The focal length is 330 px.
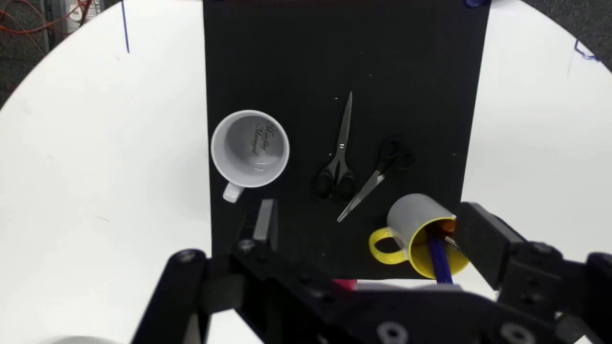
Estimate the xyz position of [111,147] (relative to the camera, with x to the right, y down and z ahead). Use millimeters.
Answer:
(-271, -34, 468)

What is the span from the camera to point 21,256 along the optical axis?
0.507 metres

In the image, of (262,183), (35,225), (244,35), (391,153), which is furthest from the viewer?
(35,225)

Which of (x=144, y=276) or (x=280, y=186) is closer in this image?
(x=280, y=186)

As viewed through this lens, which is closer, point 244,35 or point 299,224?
point 244,35

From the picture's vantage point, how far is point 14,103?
45.6cm

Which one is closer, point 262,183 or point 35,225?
point 262,183

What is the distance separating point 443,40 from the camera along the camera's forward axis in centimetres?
43.2

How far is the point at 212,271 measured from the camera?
0.108m

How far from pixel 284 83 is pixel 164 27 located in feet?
0.567

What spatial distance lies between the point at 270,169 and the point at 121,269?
300mm

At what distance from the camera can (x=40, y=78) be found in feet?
1.468

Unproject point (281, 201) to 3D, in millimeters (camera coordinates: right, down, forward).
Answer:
(-28, 45, 481)

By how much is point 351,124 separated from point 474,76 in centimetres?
17.7

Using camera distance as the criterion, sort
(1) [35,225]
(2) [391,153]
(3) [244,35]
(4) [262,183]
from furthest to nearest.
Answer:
(1) [35,225], (2) [391,153], (3) [244,35], (4) [262,183]

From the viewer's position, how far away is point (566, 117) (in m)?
0.456

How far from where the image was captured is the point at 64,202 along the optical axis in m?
0.487

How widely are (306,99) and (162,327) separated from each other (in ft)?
1.304

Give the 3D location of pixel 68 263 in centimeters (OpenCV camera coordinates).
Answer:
(-36.2, 14.4, 51.0)

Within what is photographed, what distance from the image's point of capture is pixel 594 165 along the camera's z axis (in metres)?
0.472

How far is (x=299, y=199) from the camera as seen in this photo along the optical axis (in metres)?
0.480

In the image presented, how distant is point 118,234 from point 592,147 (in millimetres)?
706

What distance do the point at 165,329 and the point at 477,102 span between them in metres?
0.484
